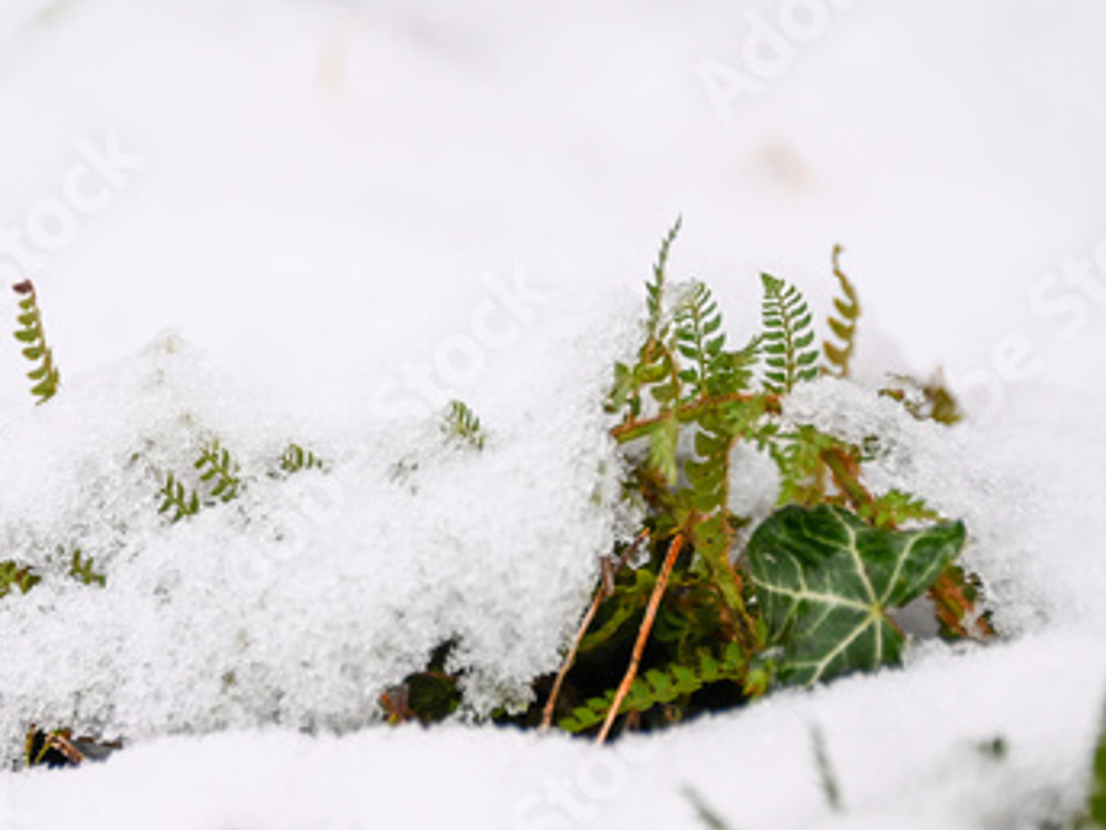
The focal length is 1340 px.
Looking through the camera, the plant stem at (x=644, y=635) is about 409 millimeters away.
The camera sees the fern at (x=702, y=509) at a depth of 400 millimeters.
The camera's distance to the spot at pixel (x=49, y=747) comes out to 429 millimeters.
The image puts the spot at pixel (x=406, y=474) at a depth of 439 millimeters.
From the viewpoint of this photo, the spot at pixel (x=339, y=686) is 404 millimeters away.
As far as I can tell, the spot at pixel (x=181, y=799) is 384 millimeters from the camera.
